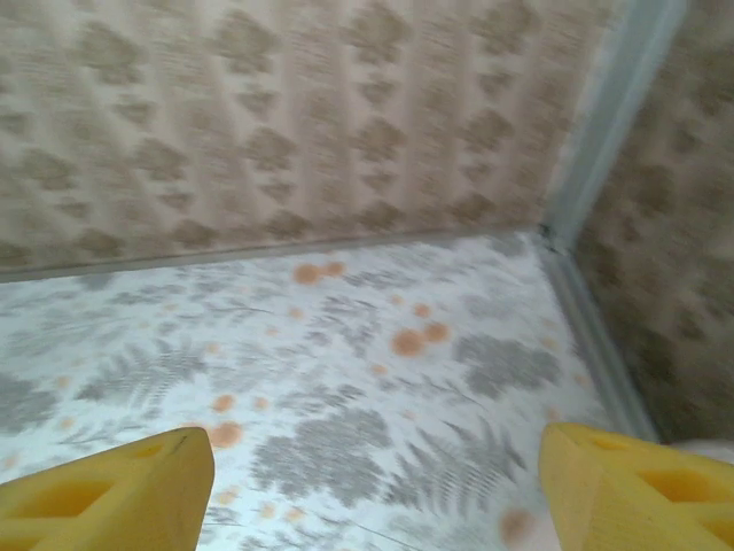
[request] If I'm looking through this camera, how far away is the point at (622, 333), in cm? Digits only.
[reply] 60.0
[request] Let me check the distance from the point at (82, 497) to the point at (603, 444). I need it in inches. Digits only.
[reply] 3.5
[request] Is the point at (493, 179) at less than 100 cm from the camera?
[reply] yes
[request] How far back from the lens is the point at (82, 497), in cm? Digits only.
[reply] 7.1
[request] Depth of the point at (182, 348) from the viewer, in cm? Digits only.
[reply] 58.2
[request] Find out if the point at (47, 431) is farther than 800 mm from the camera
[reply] no
